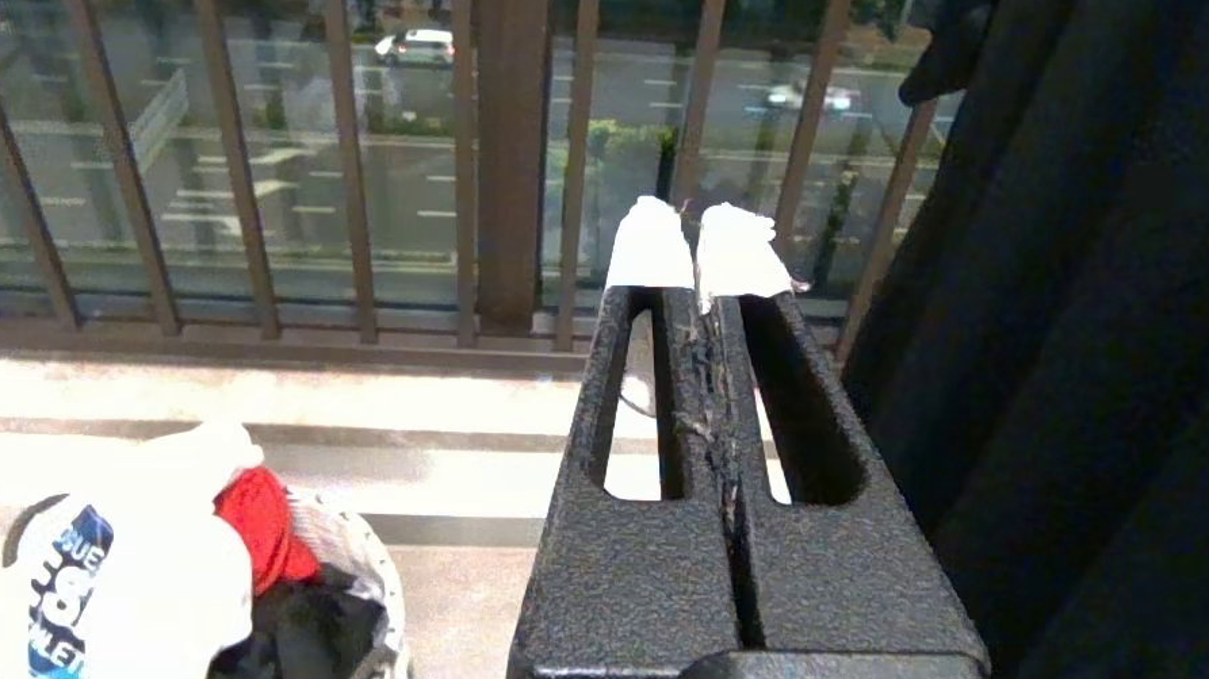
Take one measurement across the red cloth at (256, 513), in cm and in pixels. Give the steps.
Actual size ~ 11.0 cm
Edges: (240, 477), (286, 579)
Size in pixels = sqrt((286 - 240)**2 + (579 - 477)**2) = 112 px
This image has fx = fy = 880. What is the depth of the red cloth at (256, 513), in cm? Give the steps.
Depth = focal length * actual size / size in pixels = 880 * 11.0 / 112 = 86.4 cm
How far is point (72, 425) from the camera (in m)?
1.142
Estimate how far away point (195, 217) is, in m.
1.095
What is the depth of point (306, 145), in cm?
102.0
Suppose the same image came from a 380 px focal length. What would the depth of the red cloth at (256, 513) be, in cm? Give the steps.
Depth = focal length * actual size / size in pixels = 380 * 11.0 / 112 = 37.3 cm
